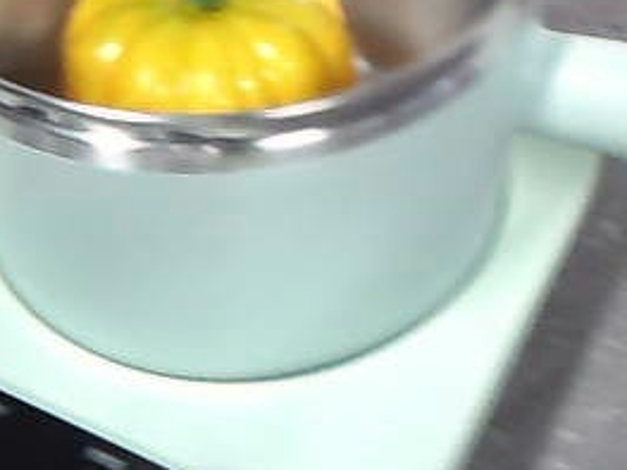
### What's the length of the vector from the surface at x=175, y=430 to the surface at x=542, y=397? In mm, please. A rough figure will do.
125

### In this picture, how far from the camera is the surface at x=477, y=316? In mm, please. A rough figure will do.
288

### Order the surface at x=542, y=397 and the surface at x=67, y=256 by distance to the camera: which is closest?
surface at x=67, y=256

